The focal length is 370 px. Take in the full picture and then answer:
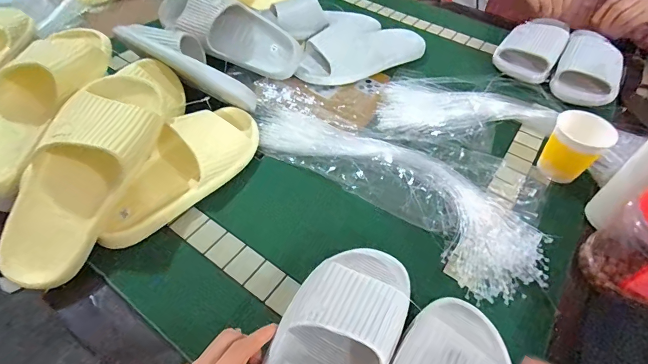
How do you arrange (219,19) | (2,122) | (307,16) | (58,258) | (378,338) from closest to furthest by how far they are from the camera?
(378,338) → (58,258) → (2,122) → (219,19) → (307,16)

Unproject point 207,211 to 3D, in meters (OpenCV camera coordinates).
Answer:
(-0.148, 0.037, 0.471)

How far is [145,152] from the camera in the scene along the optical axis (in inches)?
17.72

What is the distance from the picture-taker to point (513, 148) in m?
0.571

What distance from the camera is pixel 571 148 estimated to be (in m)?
0.489

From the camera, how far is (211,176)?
0.470 metres

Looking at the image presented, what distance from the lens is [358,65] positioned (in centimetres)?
66.3

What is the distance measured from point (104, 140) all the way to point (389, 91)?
43.2 cm

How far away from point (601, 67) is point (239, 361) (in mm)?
737

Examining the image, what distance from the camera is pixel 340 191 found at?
501 millimetres

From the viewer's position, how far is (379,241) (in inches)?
18.17

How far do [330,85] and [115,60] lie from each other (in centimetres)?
38.6

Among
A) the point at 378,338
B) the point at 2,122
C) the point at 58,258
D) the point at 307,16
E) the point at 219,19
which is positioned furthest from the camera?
the point at 307,16

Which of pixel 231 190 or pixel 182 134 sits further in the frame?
pixel 231 190

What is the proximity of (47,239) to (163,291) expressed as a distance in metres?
0.131

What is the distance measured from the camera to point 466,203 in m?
0.471

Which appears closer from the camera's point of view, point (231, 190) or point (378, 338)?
point (378, 338)

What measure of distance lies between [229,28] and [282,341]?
0.501 m

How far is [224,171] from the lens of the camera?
0.483 metres

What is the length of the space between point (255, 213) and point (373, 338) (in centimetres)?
21.9

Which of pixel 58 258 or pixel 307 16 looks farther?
pixel 307 16

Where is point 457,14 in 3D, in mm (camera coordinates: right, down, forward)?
(311, -392, 851)

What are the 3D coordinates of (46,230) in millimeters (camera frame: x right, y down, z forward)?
(-288, 51, 387)
